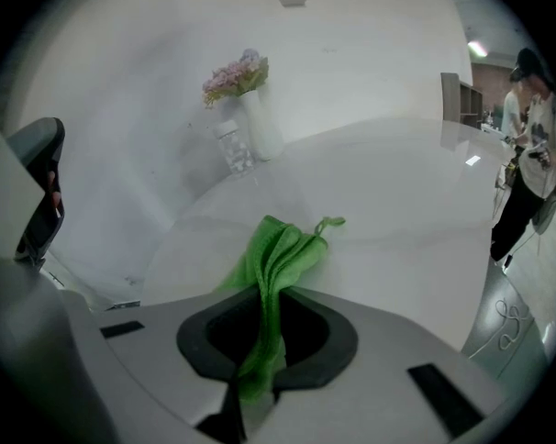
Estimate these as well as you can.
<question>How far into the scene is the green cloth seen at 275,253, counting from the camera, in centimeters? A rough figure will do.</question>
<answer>11 cm</answer>
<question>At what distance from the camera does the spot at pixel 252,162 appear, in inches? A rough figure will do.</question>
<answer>14 in</answer>
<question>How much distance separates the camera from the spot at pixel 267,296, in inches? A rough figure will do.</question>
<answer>4 in</answer>
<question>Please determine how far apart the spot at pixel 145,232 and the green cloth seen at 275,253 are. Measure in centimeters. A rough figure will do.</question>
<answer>86 cm</answer>
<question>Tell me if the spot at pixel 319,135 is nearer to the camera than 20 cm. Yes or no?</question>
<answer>no</answer>
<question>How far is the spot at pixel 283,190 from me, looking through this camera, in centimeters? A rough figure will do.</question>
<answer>24 cm</answer>
